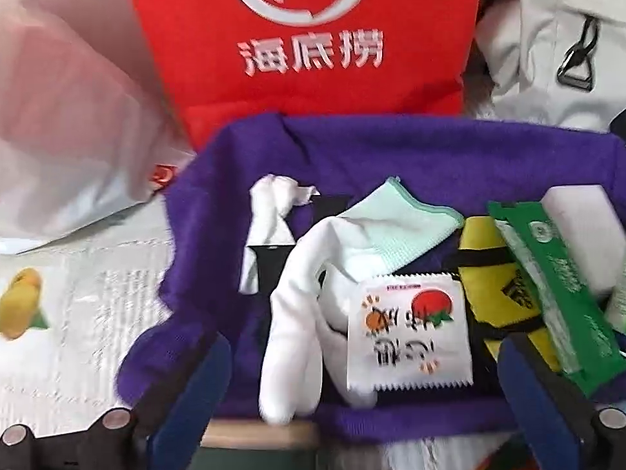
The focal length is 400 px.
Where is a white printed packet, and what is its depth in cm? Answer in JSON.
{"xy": [408, 323], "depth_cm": 20.5}
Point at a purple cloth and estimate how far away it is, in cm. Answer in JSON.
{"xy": [462, 163], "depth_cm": 30.0}
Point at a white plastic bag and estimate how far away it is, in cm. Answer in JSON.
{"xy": [68, 160], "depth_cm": 20.9}
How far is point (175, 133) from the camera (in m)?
0.309
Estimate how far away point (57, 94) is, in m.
0.187
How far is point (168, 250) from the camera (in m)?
0.264
